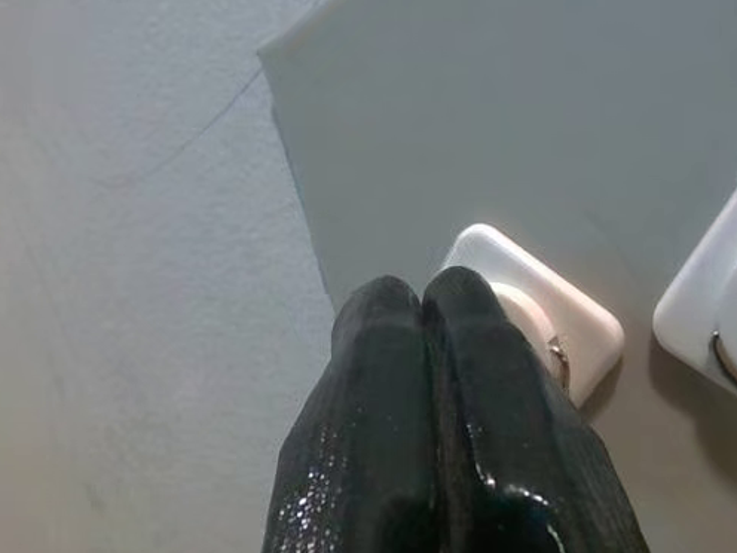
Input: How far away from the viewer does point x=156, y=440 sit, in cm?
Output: Somewhere near 29.4 cm.
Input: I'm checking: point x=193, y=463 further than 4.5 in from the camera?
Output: Yep.
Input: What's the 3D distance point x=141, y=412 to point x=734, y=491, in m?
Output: Estimated: 0.263 m.
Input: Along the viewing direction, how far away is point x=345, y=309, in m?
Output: Point x=345, y=309 sits about 0.093 m away.
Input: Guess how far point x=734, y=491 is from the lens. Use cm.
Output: About 10.7 cm.
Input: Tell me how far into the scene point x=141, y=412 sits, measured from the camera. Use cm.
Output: I'd estimate 29.9 cm.
